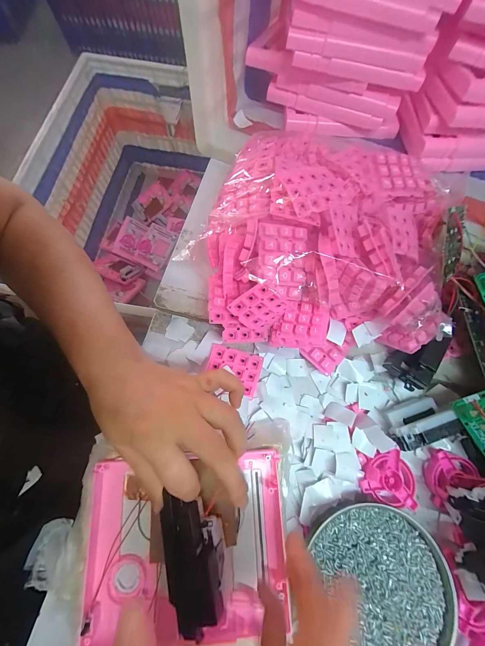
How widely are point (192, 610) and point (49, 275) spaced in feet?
0.96

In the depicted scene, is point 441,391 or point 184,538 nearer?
point 184,538

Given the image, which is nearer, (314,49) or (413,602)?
(413,602)

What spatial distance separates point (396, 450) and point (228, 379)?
0.20 metres

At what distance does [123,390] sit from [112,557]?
0.486ft

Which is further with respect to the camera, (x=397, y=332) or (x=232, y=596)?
(x=397, y=332)

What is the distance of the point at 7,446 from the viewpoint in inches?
11.60

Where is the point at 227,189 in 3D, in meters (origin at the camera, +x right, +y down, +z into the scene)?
(-0.016, -0.146, 0.290)

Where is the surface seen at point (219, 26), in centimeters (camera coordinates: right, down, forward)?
(-2.5, -31.5, 28.3)

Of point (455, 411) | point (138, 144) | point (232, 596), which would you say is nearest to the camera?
point (232, 596)

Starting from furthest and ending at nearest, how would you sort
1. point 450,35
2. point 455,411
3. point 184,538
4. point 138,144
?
1. point 138,144
2. point 450,35
3. point 455,411
4. point 184,538

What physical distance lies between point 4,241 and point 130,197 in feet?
3.48

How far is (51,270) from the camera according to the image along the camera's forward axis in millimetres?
251

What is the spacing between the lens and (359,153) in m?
0.29

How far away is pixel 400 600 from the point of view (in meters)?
0.24

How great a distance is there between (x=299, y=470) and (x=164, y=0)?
182.4cm

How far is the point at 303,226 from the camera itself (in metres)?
0.26

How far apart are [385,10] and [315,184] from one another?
22.3 centimetres

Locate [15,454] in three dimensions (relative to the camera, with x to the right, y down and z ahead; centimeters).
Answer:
(-25.2, 14.7, 29.6)

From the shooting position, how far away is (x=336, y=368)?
306mm

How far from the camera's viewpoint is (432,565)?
0.805 ft

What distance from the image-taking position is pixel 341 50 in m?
0.31

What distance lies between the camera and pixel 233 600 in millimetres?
221
